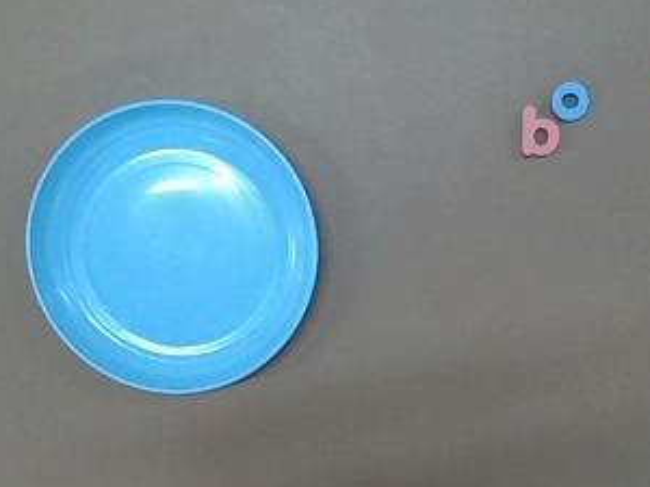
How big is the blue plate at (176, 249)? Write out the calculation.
Physical size ~ 20.0 cm
Opposite edges: (173, 100), (173, 395)
Size in the image = 395 - 100 = 295 px
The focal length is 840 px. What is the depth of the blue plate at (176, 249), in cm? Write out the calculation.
Distance from the camera = focal length * physical size / size in the image = 840 * 20.0 / 295 = 56.9 cm
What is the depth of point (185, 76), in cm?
56.8
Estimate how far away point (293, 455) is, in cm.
61.5
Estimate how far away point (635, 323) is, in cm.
59.4
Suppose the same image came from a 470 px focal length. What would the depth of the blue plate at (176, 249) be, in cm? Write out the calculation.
Distance from the camera = focal length * physical size / size in the image = 470 * 20.0 / 295 = 31.9 cm
